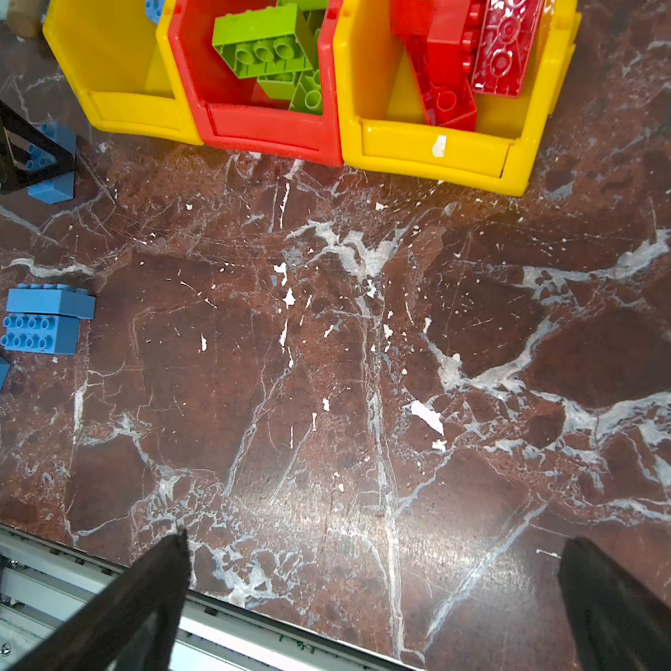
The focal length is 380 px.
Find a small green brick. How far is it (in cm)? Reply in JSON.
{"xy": [261, 40], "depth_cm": 25.8}
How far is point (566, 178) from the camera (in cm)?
24.6
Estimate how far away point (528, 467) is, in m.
0.237
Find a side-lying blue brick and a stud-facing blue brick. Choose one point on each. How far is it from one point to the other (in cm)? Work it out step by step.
Side-lying blue brick: at (45, 334), depth ≈ 33.5 cm
Stud-facing blue brick: at (53, 192), depth ≈ 35.4 cm
Difference across the image ≈ 12.5 cm
Depth difference = 35.4 − 33.5 = 1.9 cm
Straight-line distance = √(difference across the image² + depth difference²) = √(12.5² + 1.9²) = 12.6 cm
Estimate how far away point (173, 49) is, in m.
0.250
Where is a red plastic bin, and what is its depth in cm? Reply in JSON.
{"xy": [243, 122], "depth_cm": 27.0}
